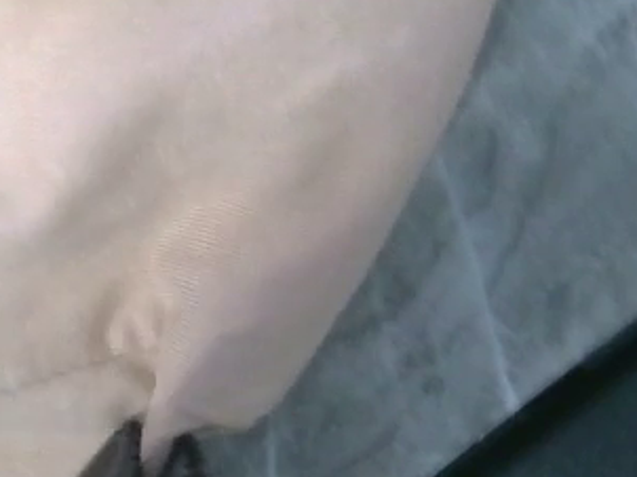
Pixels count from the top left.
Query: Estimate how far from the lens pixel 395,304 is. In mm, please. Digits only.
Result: 145
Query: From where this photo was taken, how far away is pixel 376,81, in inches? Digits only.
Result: 5.4
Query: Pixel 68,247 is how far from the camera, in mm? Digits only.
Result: 138
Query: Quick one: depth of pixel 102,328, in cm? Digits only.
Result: 14.3
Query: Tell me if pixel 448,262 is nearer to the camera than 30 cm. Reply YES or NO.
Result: YES
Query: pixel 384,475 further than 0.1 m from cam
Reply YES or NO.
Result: YES
